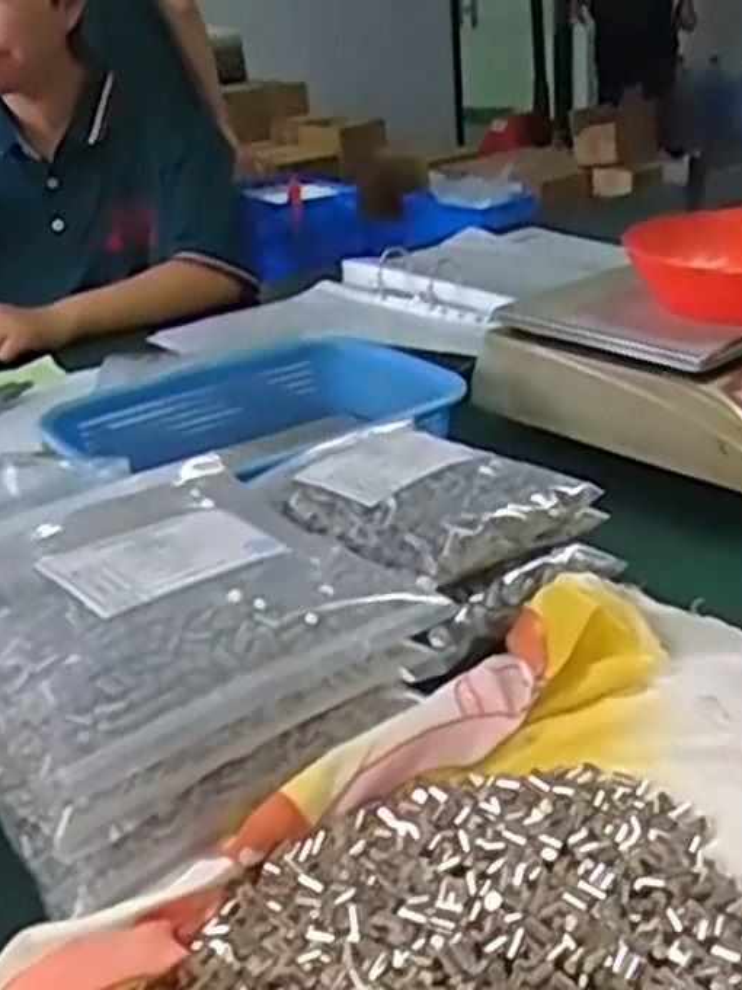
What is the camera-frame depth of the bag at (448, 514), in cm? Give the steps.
Edge pixels: (251, 482), (605, 516)
Real size parallel to the image plane: about 20.6 cm
Size in pixels = sqrt((605 - 251)^2 + (516 - 482)^2) = 356 px
Focal length: about 1140 px
Distance = focal length * real size / size in pixels = 1140 * 20.6 / 356 = 66.0 cm
